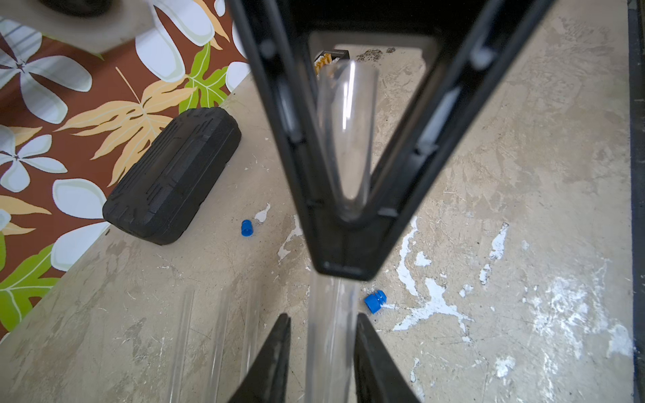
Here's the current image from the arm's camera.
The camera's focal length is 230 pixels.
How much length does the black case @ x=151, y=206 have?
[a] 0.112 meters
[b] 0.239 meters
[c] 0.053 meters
b

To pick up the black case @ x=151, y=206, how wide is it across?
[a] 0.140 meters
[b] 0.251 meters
a

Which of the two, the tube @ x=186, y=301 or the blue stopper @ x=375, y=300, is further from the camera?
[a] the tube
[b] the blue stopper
a

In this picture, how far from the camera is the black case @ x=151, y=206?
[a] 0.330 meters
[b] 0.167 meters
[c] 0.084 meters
a

